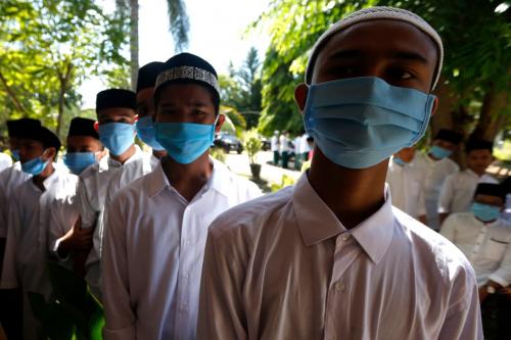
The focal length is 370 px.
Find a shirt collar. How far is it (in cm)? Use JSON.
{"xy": [331, 226], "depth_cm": 47.3}
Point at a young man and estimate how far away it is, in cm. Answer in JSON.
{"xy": [344, 209], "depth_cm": 49.3}
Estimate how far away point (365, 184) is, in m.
0.49
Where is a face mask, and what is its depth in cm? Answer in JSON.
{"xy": [365, 119], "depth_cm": 45.7}
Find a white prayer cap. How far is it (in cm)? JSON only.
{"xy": [373, 16], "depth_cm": 45.4}
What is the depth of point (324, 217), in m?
0.47
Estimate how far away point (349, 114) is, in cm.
46.3
